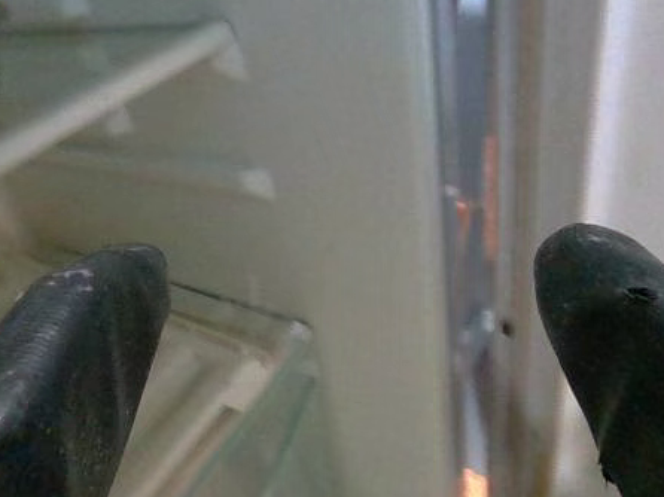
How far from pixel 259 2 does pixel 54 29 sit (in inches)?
5.02

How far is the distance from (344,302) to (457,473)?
157 mm

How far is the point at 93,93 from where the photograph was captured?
23.0 centimetres

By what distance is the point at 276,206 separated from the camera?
33.3 centimetres

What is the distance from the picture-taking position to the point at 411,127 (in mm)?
268

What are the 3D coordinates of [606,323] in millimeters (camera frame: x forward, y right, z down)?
(80, 36, 10)

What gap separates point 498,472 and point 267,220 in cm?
22.4

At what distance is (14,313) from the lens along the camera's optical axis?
68 millimetres

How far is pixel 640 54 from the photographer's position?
0.675 feet

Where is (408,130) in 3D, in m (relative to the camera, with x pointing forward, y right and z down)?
(0.270, 0.034, -0.053)

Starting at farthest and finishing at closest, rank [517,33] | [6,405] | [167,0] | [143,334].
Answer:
1. [167,0]
2. [517,33]
3. [143,334]
4. [6,405]

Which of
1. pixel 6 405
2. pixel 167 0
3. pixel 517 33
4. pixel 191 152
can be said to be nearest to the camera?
pixel 6 405

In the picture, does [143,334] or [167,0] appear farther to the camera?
[167,0]

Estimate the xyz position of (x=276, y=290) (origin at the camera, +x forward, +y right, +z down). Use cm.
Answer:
(37.2, -3.5, 2.6)

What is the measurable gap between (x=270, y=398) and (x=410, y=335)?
87 mm

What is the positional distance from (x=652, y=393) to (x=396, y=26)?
20.2 centimetres

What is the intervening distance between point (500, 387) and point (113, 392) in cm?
30.4

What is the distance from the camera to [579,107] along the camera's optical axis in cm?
23.2

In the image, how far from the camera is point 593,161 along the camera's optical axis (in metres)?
0.241

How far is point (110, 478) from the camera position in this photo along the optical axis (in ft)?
0.259

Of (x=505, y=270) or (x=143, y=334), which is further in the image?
(x=505, y=270)

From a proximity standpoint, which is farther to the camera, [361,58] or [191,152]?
[191,152]

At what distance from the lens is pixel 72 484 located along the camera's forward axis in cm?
6.7
